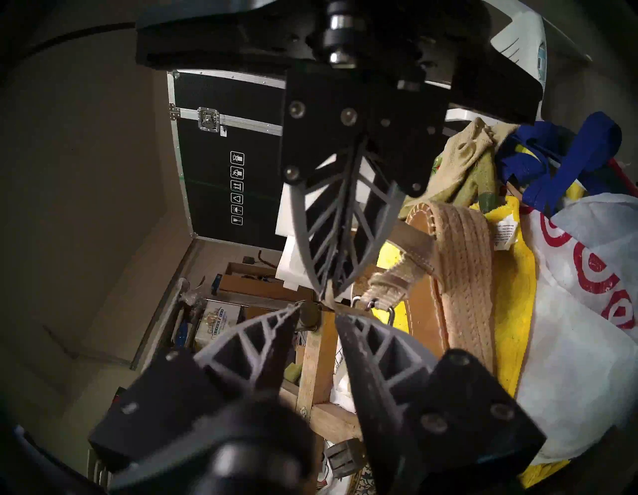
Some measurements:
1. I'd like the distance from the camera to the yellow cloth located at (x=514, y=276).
18.2 centimetres
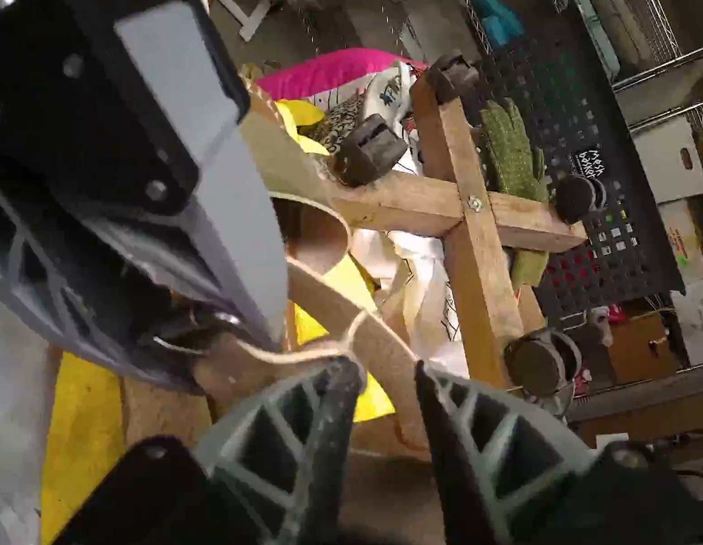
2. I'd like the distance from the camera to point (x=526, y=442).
8.2 centimetres
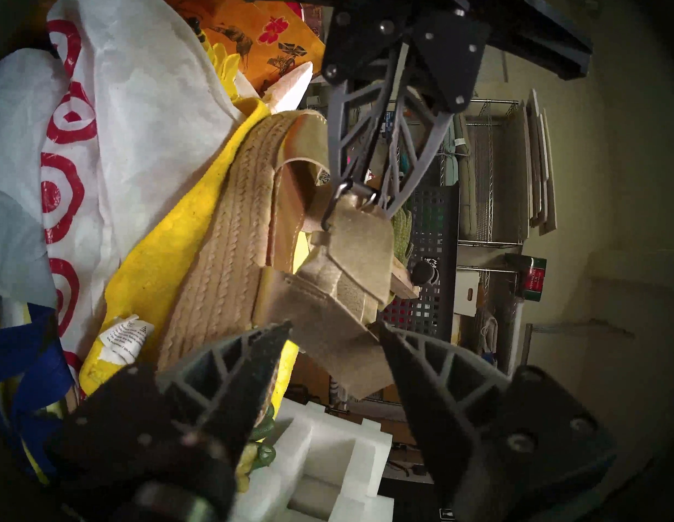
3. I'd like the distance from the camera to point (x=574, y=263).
214.3 centimetres
